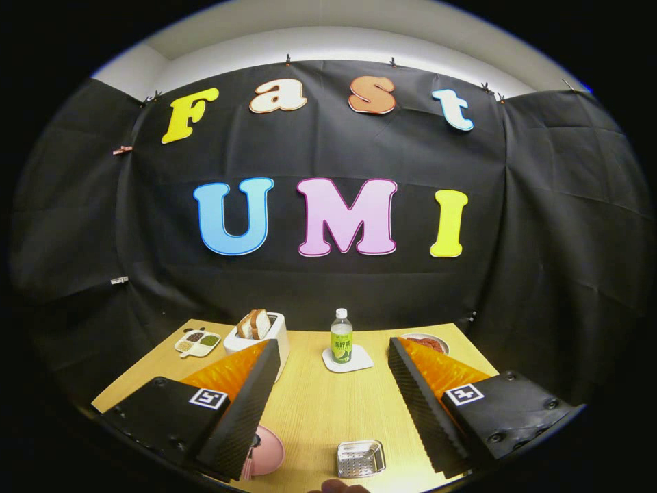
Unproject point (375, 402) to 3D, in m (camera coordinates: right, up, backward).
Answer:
(0.108, -0.425, -0.400)

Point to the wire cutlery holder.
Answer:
[361,458]

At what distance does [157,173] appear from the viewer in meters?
0.75

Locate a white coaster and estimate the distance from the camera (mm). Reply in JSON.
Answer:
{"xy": [360, 360], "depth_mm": 587}

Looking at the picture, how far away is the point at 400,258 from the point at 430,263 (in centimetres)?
13.2

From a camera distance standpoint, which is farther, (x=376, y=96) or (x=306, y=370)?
(x=376, y=96)

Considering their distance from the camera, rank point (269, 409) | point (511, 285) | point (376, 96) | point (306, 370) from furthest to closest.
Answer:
point (511, 285)
point (376, 96)
point (306, 370)
point (269, 409)

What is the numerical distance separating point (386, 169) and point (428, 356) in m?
0.76

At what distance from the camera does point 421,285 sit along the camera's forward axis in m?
0.83

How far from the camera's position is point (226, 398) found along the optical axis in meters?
0.06

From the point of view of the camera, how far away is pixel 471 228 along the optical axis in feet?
2.58

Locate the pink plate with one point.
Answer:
[268, 452]

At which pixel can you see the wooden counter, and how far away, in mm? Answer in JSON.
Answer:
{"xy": [330, 411], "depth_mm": 381}

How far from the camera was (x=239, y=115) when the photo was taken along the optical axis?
0.70 m

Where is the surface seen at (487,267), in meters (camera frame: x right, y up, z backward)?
(0.714, -0.100, -0.822)

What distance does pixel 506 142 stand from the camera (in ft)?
2.30

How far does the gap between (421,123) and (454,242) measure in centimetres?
56.4

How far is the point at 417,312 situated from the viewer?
2.792 feet

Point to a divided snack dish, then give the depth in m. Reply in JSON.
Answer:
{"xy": [198, 342], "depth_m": 0.658}

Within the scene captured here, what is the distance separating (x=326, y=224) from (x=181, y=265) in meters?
0.67

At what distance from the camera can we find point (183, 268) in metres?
0.84
